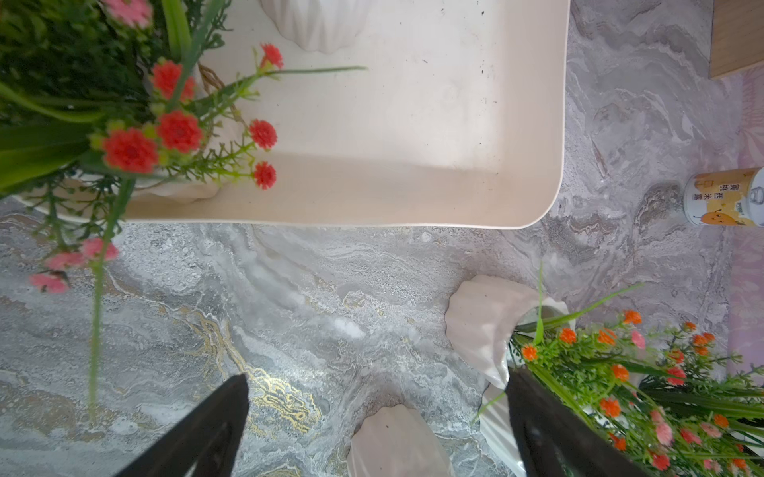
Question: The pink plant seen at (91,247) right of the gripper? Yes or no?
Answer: No.

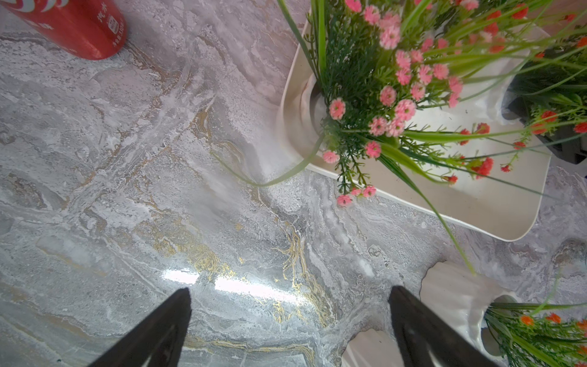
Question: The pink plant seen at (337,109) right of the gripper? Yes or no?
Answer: Yes.

